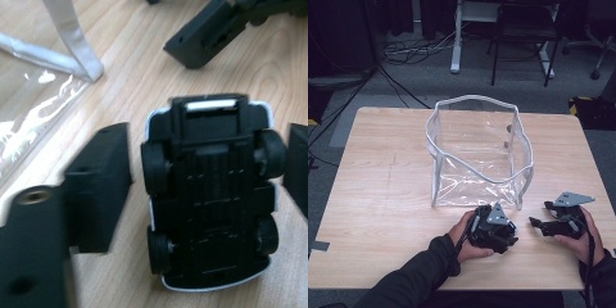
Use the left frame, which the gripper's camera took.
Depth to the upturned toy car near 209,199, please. 9.2 cm
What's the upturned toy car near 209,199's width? 3.8 cm
